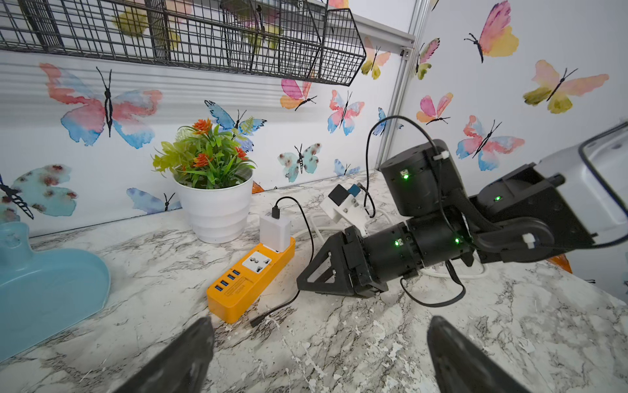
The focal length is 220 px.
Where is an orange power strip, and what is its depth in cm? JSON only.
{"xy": [234, 291], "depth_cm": 29.2}
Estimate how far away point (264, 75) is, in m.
0.51
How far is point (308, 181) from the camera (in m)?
0.72
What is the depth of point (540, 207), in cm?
17.5
